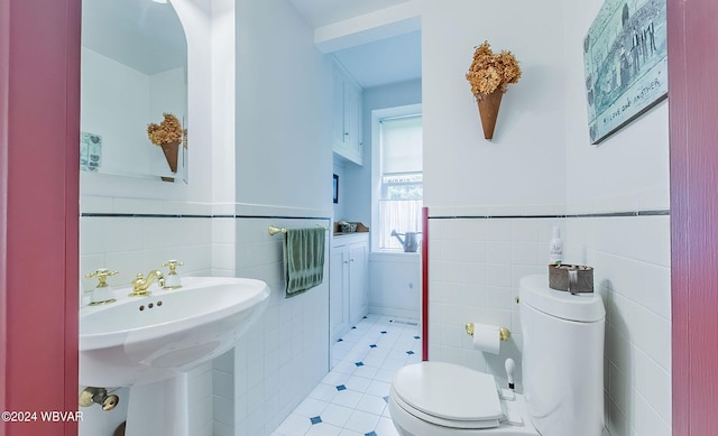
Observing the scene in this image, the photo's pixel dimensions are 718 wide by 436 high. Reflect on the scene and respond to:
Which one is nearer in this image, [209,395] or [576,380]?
[576,380]

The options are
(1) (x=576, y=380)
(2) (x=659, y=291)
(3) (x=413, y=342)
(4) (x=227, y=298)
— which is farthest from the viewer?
(3) (x=413, y=342)

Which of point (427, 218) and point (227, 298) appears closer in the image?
point (227, 298)

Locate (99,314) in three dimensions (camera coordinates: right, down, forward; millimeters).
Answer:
(-760, 282, 812)

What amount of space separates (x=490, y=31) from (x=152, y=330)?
5.99 feet

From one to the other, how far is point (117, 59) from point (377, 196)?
250cm

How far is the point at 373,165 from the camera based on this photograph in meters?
3.15

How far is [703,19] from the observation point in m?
0.29

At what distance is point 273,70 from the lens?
60.7 inches

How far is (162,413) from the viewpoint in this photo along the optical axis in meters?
0.84

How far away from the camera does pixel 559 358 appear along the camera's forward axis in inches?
32.0

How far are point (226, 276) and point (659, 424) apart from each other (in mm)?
1476

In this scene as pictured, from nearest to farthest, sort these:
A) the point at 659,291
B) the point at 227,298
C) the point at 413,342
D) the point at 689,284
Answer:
the point at 689,284, the point at 659,291, the point at 227,298, the point at 413,342

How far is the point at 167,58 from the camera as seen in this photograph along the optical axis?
1184 mm

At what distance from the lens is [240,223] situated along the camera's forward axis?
1.31 meters

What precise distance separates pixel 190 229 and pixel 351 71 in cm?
219

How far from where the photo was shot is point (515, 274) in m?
1.35

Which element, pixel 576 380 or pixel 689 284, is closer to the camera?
pixel 689 284

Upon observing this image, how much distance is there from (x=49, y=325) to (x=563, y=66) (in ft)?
6.00

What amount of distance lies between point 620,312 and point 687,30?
792 millimetres

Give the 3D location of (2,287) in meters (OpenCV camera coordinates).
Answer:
(-0.37, 0.07, 0.29)

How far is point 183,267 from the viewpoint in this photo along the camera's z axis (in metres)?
1.22

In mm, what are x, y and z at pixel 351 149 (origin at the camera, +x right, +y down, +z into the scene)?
(-74, -699, 2834)
